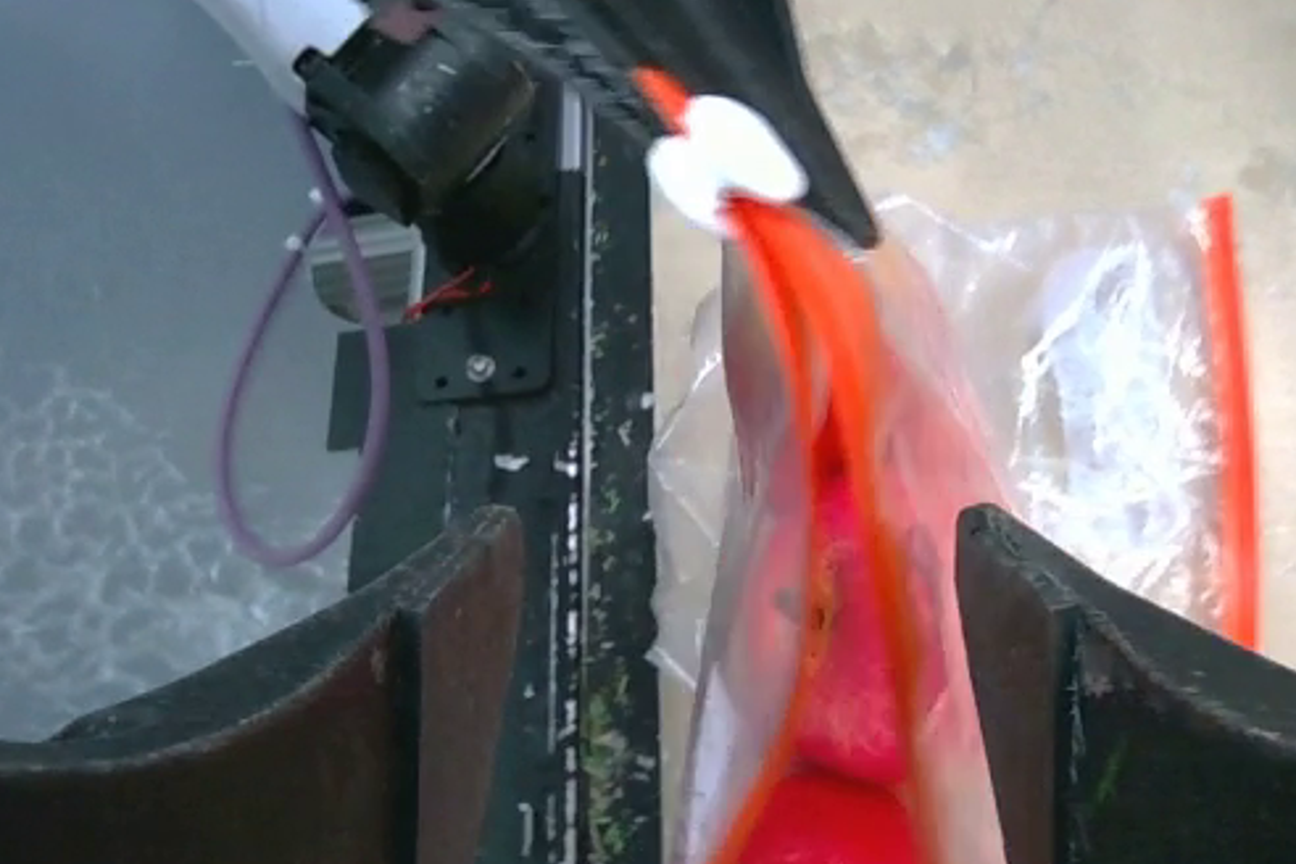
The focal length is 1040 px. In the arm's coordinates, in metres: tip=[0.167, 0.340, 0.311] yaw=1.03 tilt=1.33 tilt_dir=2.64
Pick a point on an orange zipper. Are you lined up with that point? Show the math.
Orange zipper: at (810, 351)
Spot straight below the gripper: (866, 752)
Error right in the picture ≈ 0.014 m (measured in the arm's xy plane; from this camera angle, the point appears left of the landing spot)
Error up in the picture ≈ 0.010 m
Picture right, in the arm's axes = (cos(yaw), sin(yaw)) = (cos(1.03), sin(1.03)) = (0.515, 0.857)
Picture up, in the arm's axes = (-sin(yaw), cos(yaw)) = (-0.857, 0.515)
Move = error right × picture right + error up × picture up = 0.014 × (0.515, 0.857) + 0.010 × (-0.857, 0.515) = (-0.001, 0.017) m
Target = tip + move = (0.167, 0.340) + (-0.001, 0.017) = (0.166, 0.357) m
Distance to move = √((-0.001)² + 0.017²) = 0.017 m
Lined up (within 0.02 m)? 0.017 < 0.02, so yes
